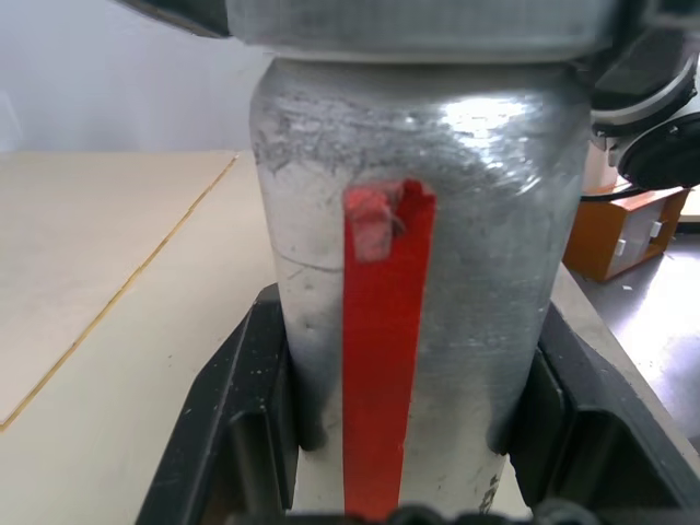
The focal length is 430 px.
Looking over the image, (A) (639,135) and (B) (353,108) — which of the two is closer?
(B) (353,108)

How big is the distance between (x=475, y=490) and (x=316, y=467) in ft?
0.097

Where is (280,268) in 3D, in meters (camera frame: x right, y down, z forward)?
(-0.010, 0.001, 0.063)

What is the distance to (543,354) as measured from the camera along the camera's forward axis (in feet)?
0.221

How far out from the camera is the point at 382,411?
0.210 ft

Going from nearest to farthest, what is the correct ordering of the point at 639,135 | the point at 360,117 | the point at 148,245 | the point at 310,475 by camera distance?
the point at 360,117
the point at 310,475
the point at 639,135
the point at 148,245

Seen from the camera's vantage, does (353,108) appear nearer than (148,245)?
Yes

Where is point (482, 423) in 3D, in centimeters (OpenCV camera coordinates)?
(2.1, 2.5, 6.8)

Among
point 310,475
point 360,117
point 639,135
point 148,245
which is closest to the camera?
point 360,117

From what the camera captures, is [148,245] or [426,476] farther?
[148,245]

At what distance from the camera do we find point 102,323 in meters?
0.322

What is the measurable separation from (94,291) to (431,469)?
14.40 inches

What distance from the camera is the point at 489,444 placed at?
72 mm

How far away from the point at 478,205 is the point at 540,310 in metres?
0.020

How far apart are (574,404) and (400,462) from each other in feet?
0.093

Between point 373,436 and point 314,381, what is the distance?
0.041 ft

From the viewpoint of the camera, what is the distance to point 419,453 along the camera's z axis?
6.9 cm

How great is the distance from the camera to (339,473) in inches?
2.96

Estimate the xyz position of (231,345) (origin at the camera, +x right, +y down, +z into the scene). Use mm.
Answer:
(-19, 13, 70)

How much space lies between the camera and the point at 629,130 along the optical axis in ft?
0.852

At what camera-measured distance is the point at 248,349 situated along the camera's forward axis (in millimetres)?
68

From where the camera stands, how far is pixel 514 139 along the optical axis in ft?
0.174

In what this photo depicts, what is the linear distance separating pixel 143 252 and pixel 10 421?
0.193 meters
